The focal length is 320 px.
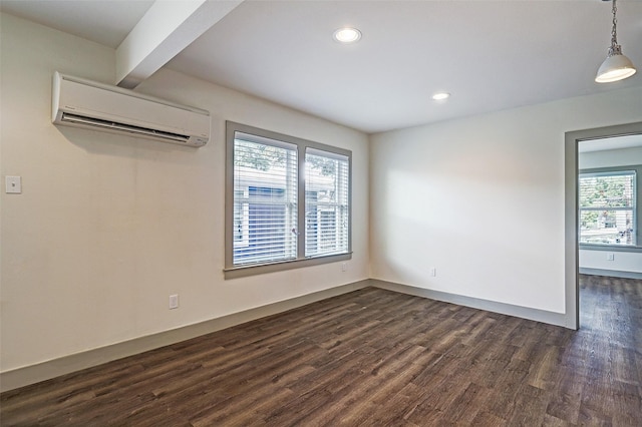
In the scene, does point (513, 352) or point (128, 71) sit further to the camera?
point (513, 352)

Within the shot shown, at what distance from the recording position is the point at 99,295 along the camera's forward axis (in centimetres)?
257

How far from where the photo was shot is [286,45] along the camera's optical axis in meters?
2.50

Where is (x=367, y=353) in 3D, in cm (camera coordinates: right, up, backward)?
(42, -127, -287)

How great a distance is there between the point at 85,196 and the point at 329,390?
7.85 ft

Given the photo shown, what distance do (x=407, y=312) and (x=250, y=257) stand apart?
2.12 meters

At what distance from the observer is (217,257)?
334 centimetres

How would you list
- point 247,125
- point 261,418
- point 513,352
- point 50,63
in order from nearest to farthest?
point 261,418 < point 50,63 < point 513,352 < point 247,125

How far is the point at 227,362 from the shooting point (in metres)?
2.65

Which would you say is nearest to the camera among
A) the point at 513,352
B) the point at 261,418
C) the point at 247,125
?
the point at 261,418

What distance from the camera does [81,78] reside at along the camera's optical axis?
233cm

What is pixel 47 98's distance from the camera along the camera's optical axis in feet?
7.66

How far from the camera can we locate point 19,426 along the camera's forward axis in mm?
1846

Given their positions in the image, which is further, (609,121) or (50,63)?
(609,121)

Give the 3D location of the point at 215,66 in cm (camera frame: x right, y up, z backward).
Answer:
(-96, 134, -288)

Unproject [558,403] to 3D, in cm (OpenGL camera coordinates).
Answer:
(159, -127, -212)

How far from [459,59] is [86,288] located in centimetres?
360

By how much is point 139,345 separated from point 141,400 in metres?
0.79

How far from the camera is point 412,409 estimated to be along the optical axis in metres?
2.05

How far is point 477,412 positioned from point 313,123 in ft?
12.0

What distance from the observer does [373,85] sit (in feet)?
10.8

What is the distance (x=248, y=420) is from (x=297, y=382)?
0.51 metres

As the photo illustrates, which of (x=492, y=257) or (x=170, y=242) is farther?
(x=492, y=257)
